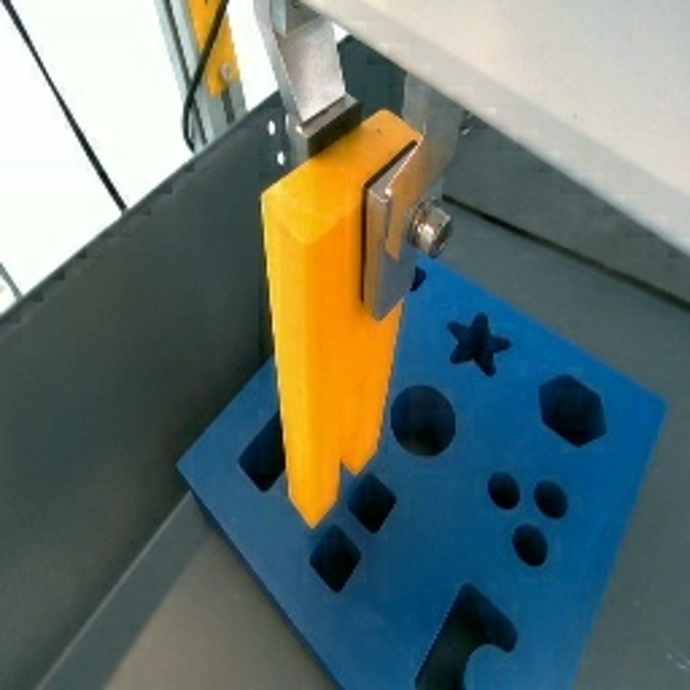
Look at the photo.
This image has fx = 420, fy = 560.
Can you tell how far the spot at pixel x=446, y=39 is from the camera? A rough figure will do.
7 centimetres
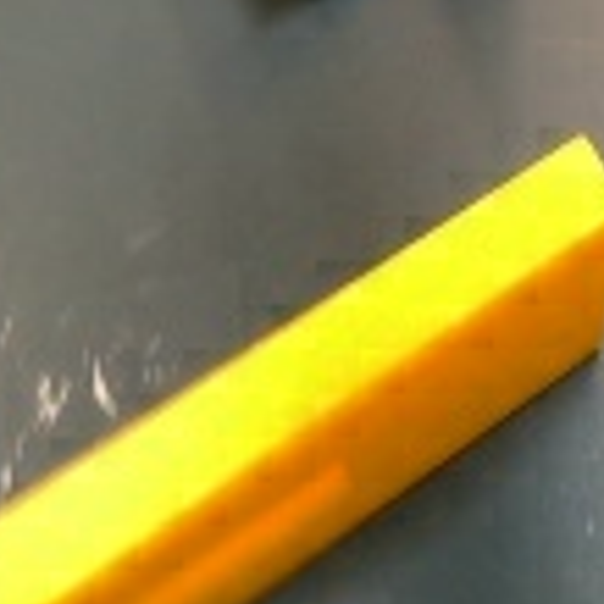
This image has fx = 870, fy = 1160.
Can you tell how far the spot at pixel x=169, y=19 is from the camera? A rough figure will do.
30 centimetres
